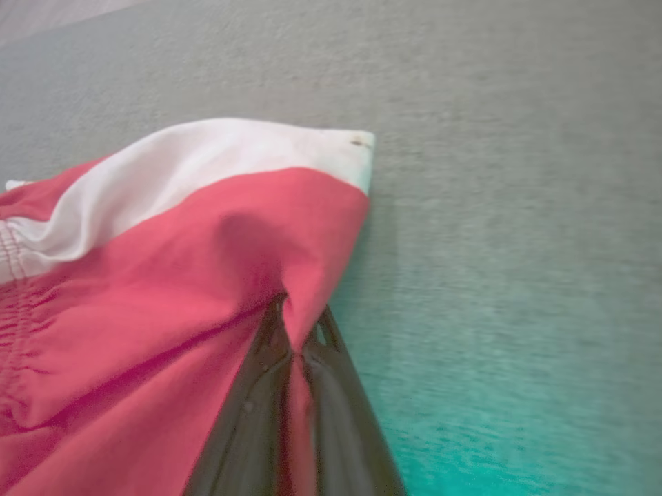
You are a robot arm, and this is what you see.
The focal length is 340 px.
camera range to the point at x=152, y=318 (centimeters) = 10
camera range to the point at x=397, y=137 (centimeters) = 13
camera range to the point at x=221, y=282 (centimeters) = 10
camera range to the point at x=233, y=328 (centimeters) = 10
